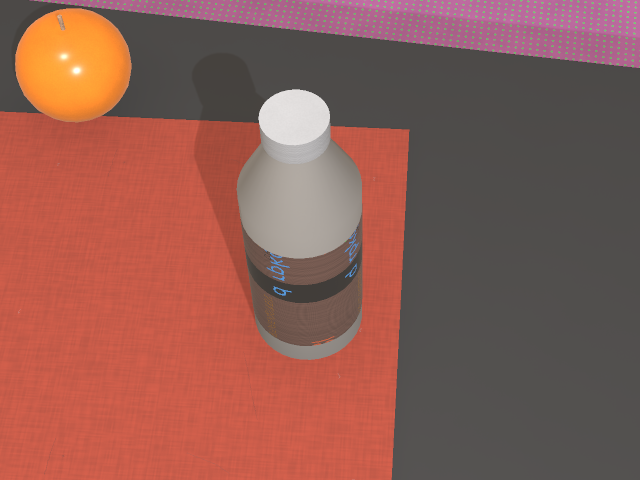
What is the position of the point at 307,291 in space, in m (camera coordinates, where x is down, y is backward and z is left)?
(0.024, -0.583, 0.006)

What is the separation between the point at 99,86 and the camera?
694 mm

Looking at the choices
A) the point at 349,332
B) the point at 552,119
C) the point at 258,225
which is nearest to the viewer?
the point at 258,225

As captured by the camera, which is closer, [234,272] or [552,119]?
[234,272]

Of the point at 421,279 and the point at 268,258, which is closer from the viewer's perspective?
the point at 268,258

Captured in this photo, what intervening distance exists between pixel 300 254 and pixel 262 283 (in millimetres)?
43

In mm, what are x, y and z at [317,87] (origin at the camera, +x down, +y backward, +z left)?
(-92, -744, 2)

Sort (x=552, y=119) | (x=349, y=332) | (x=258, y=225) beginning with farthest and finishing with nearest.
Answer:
(x=552, y=119) → (x=349, y=332) → (x=258, y=225)

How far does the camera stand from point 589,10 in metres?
1.984

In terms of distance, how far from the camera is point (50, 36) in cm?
68.9

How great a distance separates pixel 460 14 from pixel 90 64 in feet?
4.503

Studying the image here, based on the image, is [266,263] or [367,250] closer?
[266,263]

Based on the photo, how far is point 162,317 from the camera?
2.155ft

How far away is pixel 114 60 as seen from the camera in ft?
2.288

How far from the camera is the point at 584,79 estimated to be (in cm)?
74.1

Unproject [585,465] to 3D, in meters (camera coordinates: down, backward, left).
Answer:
(0.110, -0.606, -0.130)

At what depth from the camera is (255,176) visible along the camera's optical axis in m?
0.542

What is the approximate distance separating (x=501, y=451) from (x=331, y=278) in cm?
12.5

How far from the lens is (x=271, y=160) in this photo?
20.90 inches

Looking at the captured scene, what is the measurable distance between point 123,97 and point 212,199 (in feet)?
0.317

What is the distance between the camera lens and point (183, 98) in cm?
74.2

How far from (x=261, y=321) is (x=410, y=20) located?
1.419m

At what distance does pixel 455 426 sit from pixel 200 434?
5.02 inches
